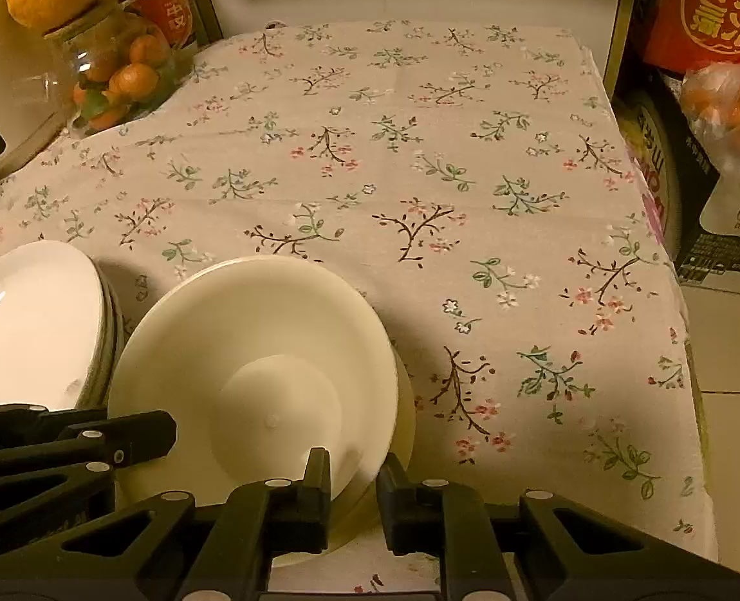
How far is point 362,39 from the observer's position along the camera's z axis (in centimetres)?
45.0

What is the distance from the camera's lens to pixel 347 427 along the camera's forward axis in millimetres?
168

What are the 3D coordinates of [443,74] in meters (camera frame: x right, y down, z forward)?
(0.069, -0.210, 0.404)

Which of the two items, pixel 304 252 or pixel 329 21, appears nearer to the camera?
pixel 304 252

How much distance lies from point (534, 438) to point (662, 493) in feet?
0.250

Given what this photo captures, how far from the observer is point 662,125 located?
57.3cm

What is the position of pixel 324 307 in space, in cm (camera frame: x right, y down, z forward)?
(-1.6, 0.3, 16.9)

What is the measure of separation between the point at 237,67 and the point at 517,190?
31.9 centimetres

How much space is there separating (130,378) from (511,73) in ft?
1.336

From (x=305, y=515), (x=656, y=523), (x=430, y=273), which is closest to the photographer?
(x=305, y=515)

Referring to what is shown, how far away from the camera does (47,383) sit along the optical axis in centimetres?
23.5

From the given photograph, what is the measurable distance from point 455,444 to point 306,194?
0.197 metres

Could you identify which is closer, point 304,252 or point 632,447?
point 632,447

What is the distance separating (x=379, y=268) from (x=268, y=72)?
280mm

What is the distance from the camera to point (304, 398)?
0.601ft

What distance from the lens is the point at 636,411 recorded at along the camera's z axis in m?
0.218

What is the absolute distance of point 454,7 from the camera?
45.8 centimetres

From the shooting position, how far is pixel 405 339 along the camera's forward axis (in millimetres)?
254

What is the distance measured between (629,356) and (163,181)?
1.162 ft

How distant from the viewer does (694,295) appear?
609mm

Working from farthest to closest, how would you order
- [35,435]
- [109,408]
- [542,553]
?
[109,408] → [35,435] → [542,553]

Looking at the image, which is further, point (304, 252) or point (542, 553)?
point (304, 252)

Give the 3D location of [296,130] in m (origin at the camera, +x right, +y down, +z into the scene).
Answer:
(-0.057, -0.138, 0.364)
